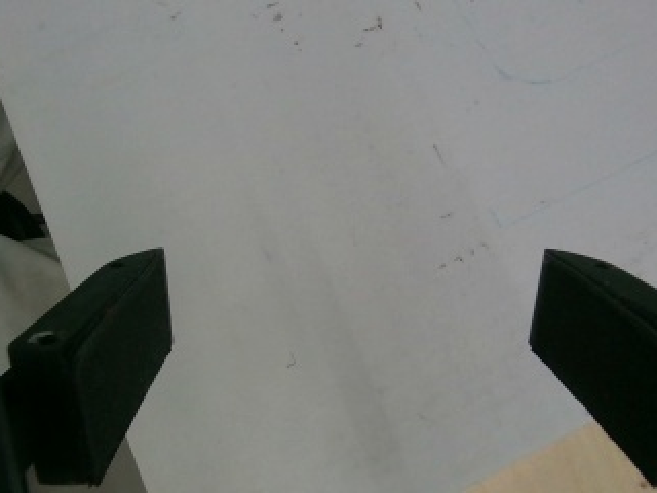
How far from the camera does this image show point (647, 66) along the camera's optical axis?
30.9 cm

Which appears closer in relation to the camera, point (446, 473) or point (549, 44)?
point (446, 473)

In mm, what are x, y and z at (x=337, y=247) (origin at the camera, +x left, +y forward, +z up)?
(-5, 270, -1)

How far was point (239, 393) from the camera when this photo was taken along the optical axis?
251mm

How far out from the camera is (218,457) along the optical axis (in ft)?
0.803

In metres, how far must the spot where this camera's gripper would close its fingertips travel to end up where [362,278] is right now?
0.157

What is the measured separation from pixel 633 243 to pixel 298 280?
8.30 inches

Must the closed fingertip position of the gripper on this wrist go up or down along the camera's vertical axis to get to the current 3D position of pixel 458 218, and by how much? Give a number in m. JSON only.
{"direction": "up", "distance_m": 0.024}

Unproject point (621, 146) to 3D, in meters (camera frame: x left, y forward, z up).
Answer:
(-0.190, 0.297, 0.065)

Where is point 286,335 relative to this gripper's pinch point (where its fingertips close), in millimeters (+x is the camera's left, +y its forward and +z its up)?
(29, 146, -45)

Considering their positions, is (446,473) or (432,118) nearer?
(446,473)

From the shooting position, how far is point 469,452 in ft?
0.839

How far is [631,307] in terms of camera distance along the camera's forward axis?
0.074 m

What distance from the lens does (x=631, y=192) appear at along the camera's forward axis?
0.292 meters

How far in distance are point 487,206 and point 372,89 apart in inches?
4.12

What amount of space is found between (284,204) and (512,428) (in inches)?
7.33

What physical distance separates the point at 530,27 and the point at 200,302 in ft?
0.931

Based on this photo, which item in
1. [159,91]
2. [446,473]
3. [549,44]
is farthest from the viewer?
[549,44]

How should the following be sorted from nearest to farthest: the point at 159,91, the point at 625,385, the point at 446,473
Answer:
the point at 625,385, the point at 446,473, the point at 159,91

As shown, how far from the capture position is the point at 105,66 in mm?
279

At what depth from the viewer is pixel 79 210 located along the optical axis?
262mm

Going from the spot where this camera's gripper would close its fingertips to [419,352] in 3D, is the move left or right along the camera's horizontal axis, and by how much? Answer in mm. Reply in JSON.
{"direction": "right", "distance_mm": 49}

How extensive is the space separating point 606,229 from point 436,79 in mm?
144

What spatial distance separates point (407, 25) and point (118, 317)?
0.292 m

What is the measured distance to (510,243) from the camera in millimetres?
280

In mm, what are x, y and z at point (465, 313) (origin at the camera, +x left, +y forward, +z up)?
(-81, 270, -40)

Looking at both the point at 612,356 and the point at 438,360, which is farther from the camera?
the point at 438,360
